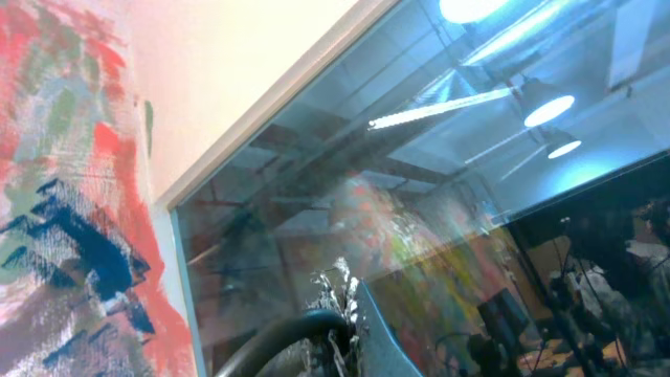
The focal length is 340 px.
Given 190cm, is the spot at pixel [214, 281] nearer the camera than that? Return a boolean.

True

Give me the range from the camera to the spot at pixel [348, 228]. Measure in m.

0.851m.

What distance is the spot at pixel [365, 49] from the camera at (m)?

0.856m from the camera.

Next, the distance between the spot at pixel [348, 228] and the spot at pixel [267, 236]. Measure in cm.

I get 27.7cm.

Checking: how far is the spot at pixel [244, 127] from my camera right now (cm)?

Close to 99.6cm.

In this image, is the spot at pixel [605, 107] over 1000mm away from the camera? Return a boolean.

False

